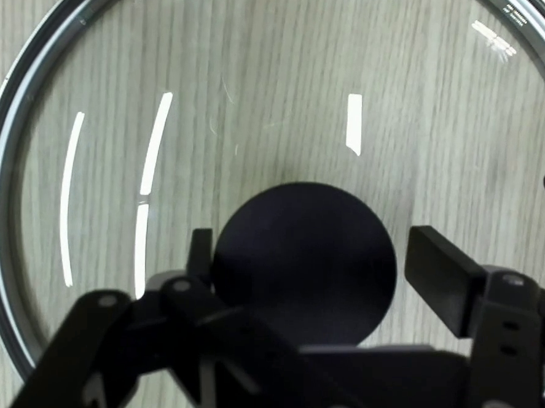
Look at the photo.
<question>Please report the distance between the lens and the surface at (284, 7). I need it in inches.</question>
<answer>Maybe 7.6in.</answer>
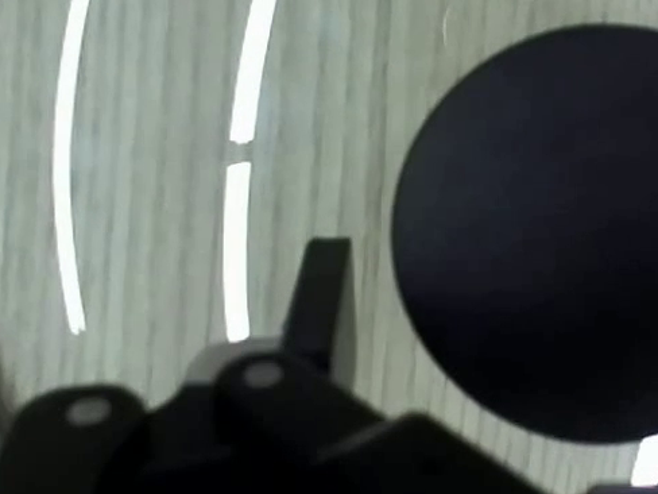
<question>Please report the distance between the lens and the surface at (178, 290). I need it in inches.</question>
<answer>Maybe 8.1in.</answer>
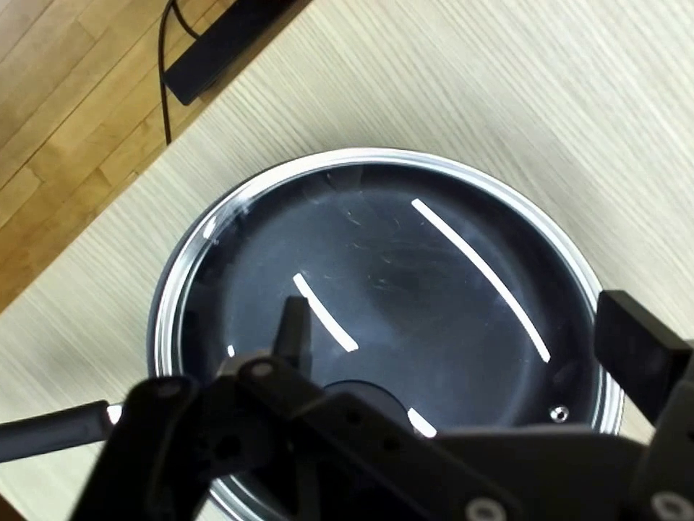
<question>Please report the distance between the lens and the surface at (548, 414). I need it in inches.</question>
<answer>Maybe 13.3in.</answer>
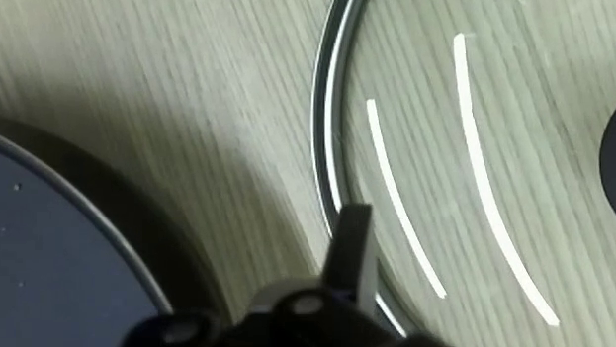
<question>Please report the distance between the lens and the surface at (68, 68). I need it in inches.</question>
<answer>Maybe 13.0in.</answer>
